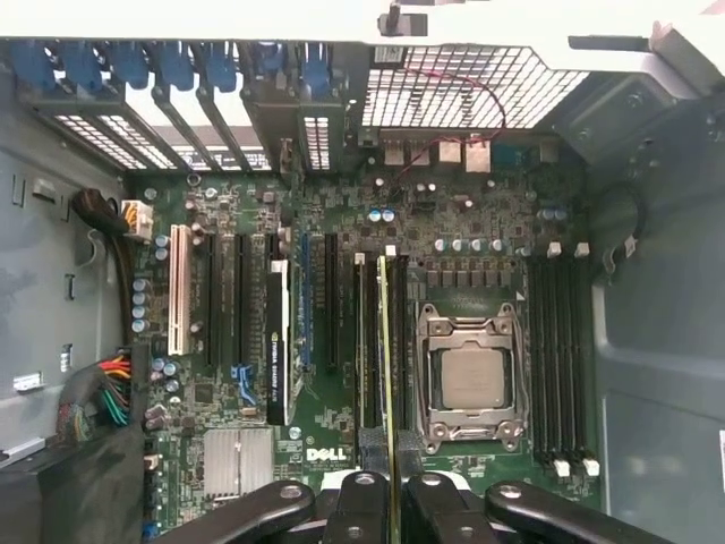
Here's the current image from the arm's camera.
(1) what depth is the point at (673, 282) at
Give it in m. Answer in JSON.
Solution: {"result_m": 0.250}
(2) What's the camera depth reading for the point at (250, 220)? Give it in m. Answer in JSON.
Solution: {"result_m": 0.314}
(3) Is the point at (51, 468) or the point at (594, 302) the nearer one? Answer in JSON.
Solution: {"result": "point at (51, 468)"}
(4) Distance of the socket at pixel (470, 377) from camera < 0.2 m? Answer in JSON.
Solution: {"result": false}
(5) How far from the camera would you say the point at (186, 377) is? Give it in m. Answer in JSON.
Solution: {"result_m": 0.303}
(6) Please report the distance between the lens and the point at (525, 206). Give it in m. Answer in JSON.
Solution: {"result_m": 0.325}
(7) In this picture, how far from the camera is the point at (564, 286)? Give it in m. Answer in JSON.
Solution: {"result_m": 0.321}
